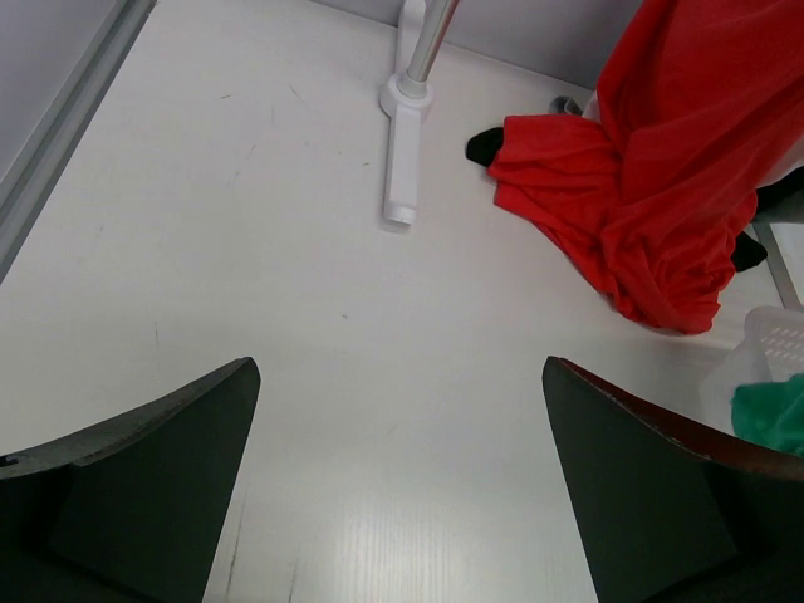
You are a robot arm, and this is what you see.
For alignment with the white basket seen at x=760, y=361, would you move the gripper left or right? right
how far till the fingertips are even with the white basket
Give it in cm. 14.3
